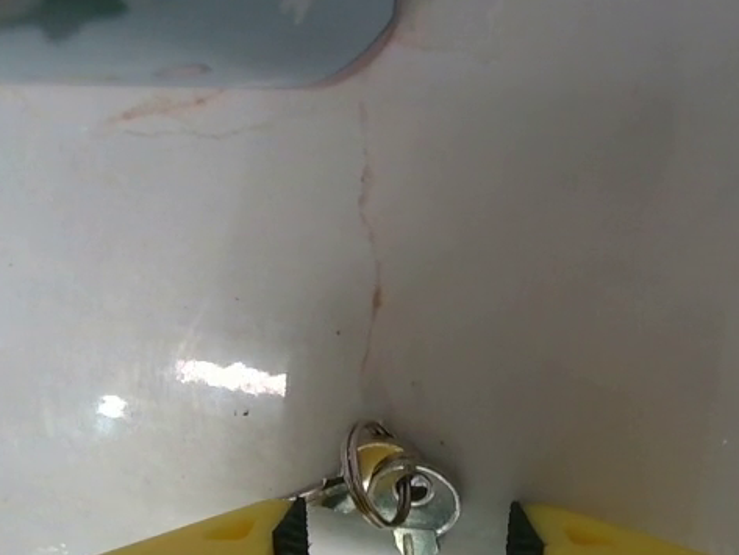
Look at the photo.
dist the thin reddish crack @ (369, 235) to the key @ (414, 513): 4.3 centimeters
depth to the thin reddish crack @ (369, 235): 8.4 centimeters
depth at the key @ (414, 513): 9.2 centimeters
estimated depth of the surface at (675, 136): 7.1 centimeters
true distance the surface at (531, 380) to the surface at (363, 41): 5.0 centimeters
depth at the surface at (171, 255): 9.4 centimeters
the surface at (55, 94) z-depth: 9.2 centimeters
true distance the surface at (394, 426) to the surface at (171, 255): 4.2 centimeters
